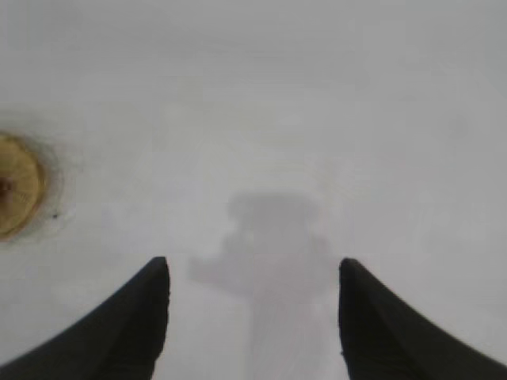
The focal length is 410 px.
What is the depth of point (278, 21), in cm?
45.9
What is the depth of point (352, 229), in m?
0.425
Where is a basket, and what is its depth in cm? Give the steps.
Position in the image: (18, 194)
Edges: (24, 140), (24, 226)
Size in pixels = 226 - 140 = 86 px
Actual size ≈ 9.3 cm
Depth = focal length × actual size / size in pixels = 410 × 9.3 / 86 = 44.3 cm
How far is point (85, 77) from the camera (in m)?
0.451
